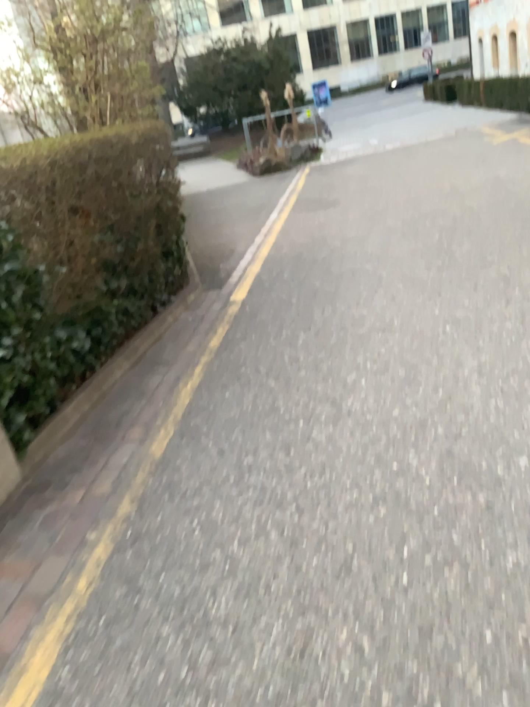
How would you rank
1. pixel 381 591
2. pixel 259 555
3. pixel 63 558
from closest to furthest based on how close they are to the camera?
pixel 381 591, pixel 259 555, pixel 63 558

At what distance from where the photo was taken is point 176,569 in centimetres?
211

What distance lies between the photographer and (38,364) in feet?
9.96

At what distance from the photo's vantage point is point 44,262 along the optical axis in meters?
3.20

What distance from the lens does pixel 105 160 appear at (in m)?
3.82

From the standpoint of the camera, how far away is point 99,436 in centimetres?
322

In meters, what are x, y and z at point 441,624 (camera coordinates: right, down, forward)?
(0.50, 0.77, 1.65)

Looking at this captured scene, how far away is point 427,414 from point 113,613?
1.55 meters

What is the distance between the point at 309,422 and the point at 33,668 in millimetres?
1535

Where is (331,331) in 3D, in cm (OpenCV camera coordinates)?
(45, -10, 394)

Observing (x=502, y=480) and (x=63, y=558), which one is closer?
(x=502, y=480)

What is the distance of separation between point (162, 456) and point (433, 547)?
143cm

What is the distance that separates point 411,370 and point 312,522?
1.25 metres

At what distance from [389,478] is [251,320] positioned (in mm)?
2381

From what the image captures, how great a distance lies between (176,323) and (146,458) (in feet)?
6.42

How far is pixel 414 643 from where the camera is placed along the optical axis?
161 cm

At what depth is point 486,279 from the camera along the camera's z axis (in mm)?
4207

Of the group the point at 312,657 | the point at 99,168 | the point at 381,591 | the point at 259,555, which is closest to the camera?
the point at 312,657

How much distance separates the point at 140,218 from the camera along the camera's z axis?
14.5 ft

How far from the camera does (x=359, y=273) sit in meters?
4.97

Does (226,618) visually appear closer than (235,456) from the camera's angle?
Yes

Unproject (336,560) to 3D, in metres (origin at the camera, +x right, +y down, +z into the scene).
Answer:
(0.24, 0.71, 1.97)

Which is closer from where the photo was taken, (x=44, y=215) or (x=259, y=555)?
(x=259, y=555)
